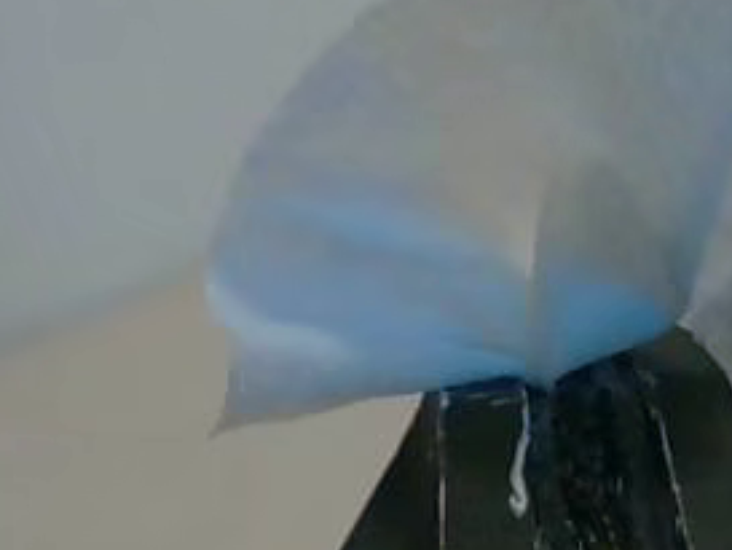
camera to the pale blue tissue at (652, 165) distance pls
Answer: 8.6 cm
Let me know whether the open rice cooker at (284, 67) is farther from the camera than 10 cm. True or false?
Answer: No open rice cooker in this image
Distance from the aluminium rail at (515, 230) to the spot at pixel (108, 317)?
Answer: Not in the image
